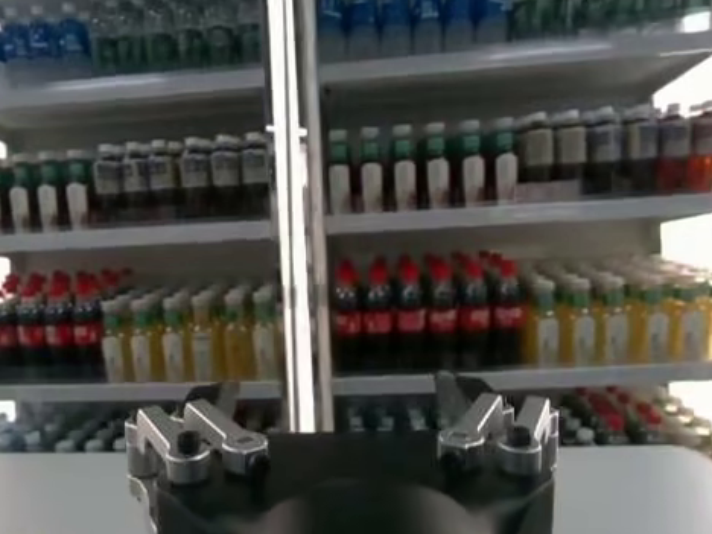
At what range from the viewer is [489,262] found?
122.5 cm

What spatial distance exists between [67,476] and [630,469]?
2.000 ft

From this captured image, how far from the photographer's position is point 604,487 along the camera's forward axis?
495 millimetres

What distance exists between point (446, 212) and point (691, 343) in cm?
58.0

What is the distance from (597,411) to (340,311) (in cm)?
63.0

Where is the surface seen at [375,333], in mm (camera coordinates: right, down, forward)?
(40, 149, 1126)

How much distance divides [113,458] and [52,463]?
0.072 metres

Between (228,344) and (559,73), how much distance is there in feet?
3.250

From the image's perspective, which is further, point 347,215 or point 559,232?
point 559,232

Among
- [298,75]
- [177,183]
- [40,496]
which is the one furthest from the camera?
[177,183]

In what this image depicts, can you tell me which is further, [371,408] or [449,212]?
[371,408]

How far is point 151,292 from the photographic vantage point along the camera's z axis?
1249 mm

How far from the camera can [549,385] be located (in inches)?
43.01

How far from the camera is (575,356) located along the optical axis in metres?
1.103

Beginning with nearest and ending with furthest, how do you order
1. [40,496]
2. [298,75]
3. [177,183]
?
[40,496] → [298,75] → [177,183]

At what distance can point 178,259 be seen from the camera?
143.1 cm

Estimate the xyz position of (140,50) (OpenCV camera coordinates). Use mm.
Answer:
(-514, -515, 1179)

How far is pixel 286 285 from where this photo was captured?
39.35 inches

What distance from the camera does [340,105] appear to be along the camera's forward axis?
1.332 m

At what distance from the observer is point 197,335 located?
113.4 centimetres

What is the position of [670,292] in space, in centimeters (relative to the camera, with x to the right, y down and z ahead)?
(66.5, 5.6, 110.6)

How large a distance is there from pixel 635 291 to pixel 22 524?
114.2 cm
